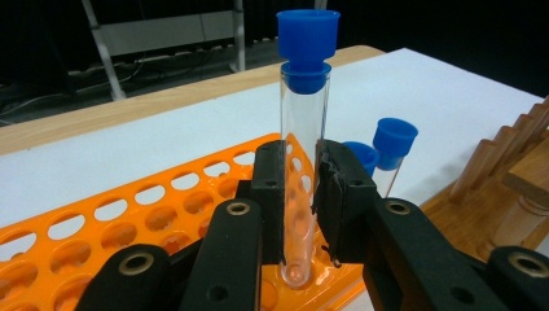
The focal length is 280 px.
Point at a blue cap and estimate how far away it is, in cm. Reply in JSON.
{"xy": [396, 132], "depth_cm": 11.5}
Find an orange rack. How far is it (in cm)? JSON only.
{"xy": [57, 246], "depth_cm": 14.3}
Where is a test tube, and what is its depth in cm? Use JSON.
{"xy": [307, 26], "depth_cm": 5.7}
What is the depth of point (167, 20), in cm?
149.3
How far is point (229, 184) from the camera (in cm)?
18.4
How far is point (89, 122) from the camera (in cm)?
34.6
